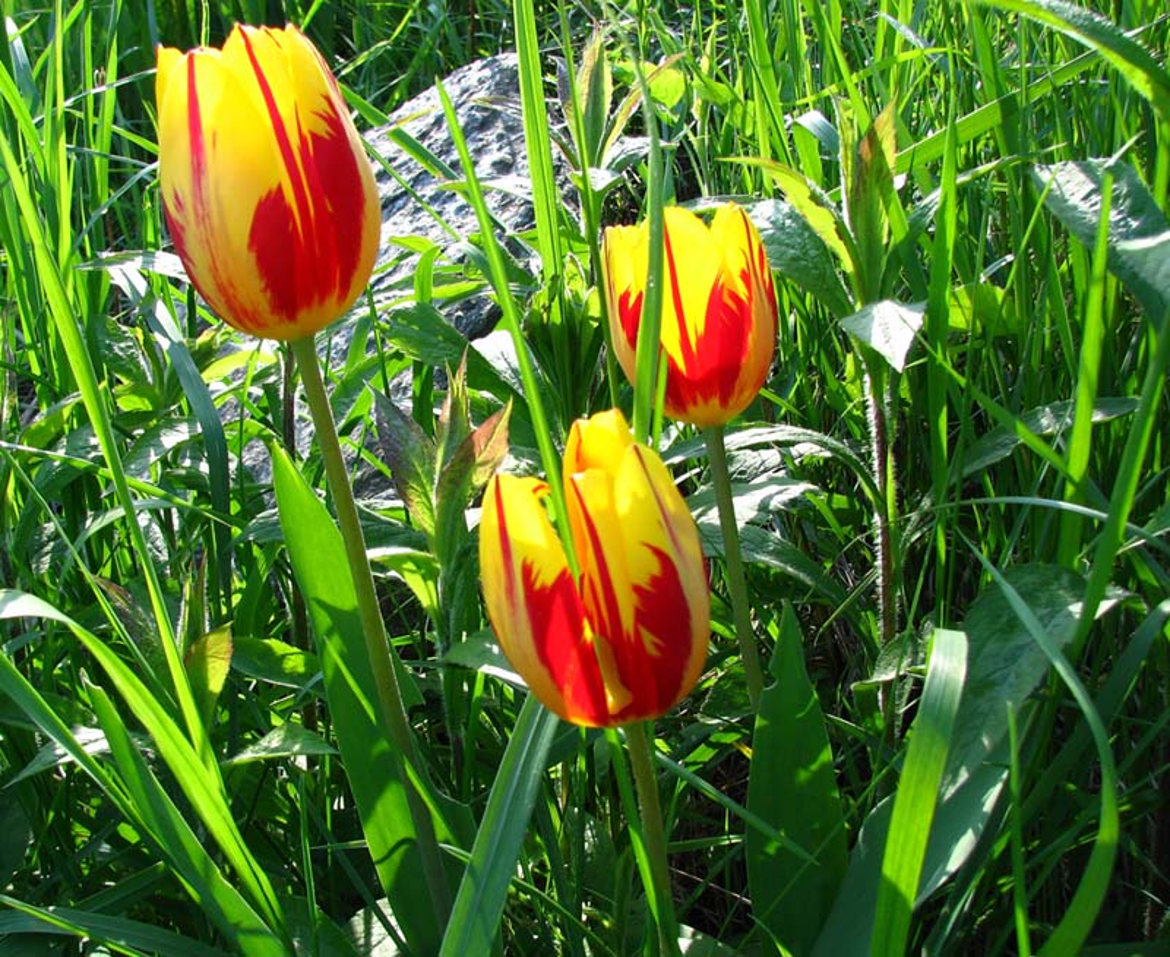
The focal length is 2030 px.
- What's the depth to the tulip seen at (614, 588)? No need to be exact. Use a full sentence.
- From the lens, the tulip seen at (614, 588) is about 42 cm away.
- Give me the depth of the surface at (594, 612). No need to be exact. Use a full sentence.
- The surface at (594, 612) appears at a camera distance of 43 cm.
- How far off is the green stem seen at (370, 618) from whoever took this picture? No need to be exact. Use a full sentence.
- Relative to the camera, the green stem seen at (370, 618) sits at a depth of 48 cm.
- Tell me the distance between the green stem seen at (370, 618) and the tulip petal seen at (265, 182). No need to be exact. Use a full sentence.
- The straight-line distance between the green stem seen at (370, 618) and the tulip petal seen at (265, 182) is 10 cm.
